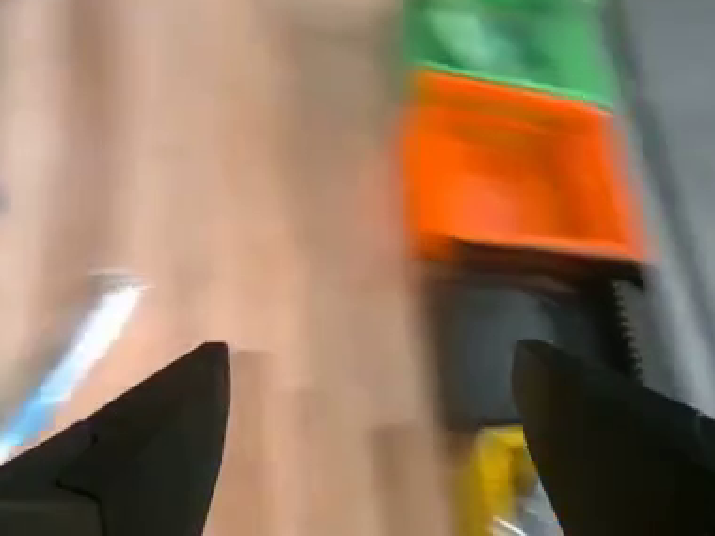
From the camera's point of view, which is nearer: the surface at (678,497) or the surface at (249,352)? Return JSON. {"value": "surface at (678,497)"}
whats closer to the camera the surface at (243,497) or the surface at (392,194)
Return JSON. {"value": "surface at (243,497)"}
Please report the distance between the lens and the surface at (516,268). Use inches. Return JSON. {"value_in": 15.4}
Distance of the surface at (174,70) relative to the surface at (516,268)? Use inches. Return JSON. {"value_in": 9.8}
